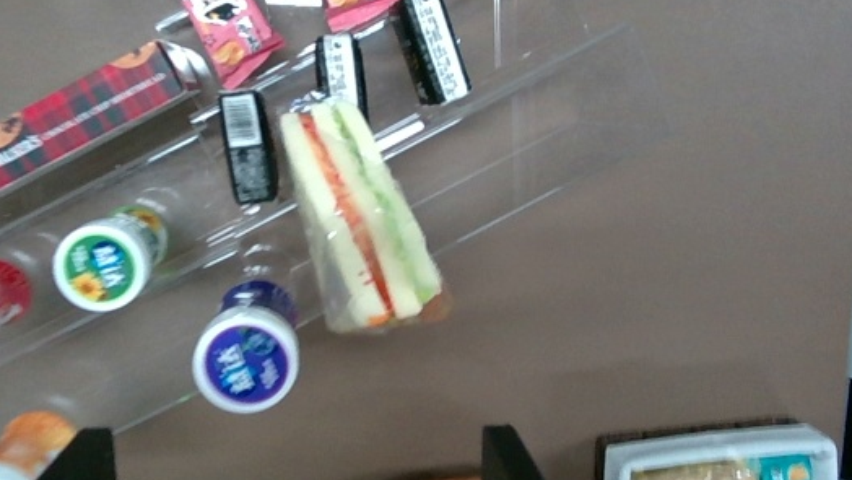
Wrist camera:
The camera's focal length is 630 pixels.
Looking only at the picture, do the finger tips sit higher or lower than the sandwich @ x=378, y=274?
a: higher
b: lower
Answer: b
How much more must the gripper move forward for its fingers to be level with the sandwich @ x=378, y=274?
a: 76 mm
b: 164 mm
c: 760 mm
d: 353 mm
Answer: b
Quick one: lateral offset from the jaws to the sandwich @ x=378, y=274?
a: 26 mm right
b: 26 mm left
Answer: a
